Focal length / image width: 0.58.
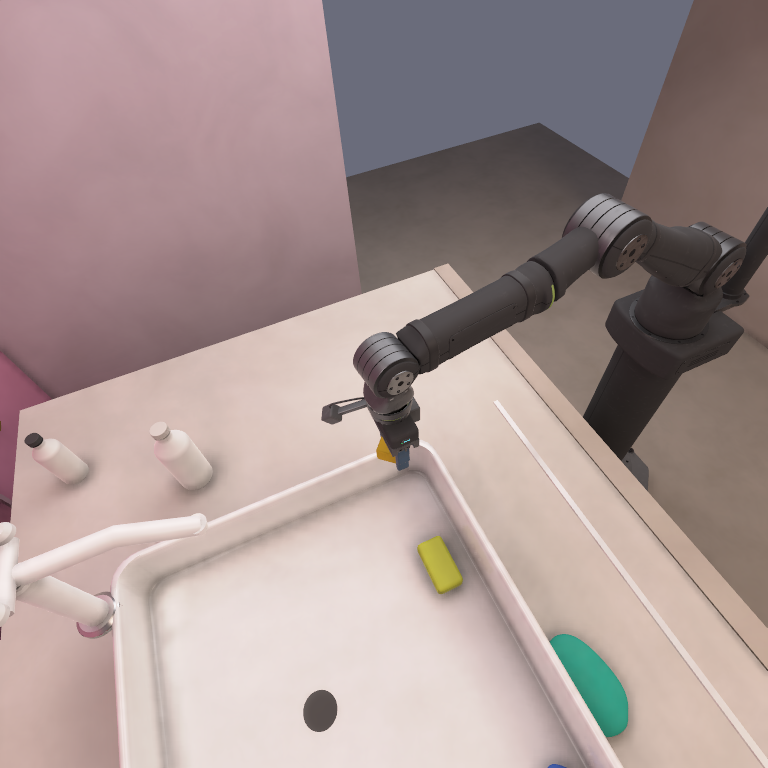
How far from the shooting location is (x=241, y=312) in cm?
189.0

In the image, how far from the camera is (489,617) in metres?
0.816

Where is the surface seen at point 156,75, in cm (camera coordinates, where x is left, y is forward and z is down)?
(60.8, 123.4, -82.4)

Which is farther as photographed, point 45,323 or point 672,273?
point 45,323

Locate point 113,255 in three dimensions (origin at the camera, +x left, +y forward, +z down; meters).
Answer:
(0.891, 1.522, -0.423)

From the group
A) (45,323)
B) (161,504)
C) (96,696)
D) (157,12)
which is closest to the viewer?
(96,696)

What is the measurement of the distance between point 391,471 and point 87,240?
4.081 ft

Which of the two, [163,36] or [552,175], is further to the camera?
[552,175]

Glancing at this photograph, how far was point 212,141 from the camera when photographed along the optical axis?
1.401m

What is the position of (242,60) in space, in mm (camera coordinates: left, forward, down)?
(394, 1287, -902)

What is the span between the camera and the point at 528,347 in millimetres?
2199

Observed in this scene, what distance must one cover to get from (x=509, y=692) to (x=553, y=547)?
10.58 inches

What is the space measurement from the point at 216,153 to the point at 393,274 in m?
1.307

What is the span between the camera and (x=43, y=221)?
4.496 feet

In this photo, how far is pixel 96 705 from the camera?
789mm

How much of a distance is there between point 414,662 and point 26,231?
156.2 cm

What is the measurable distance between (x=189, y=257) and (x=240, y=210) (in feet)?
0.818

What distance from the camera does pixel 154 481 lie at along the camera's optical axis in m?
1.049

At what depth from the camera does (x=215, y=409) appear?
1164 millimetres

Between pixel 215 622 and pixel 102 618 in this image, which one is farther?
pixel 215 622

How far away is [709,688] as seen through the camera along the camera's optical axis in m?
0.642

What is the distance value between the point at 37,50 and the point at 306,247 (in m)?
0.909

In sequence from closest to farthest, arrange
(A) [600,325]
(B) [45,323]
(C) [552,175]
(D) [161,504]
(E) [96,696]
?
(E) [96,696]
(D) [161,504]
(B) [45,323]
(A) [600,325]
(C) [552,175]
